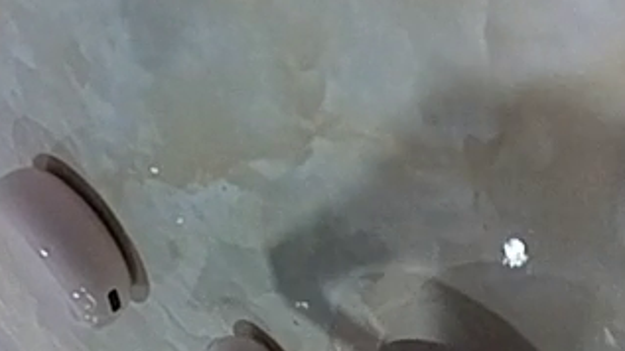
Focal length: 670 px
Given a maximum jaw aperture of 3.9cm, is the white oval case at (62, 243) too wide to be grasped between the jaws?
No.
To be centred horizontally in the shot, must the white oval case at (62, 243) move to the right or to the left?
Right.
